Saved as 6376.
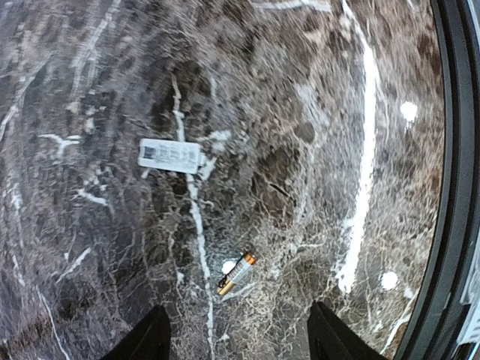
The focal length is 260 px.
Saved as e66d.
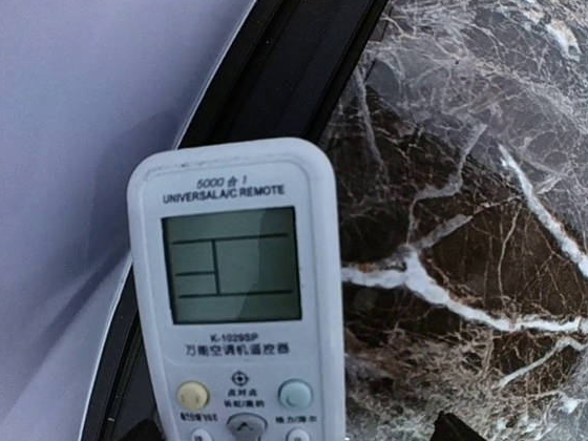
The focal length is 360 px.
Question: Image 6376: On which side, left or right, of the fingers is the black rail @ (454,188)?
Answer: Right.

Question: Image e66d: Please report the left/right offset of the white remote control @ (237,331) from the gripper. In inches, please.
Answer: 0.6 inches left.

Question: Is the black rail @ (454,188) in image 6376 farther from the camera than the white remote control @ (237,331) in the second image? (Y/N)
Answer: Y.

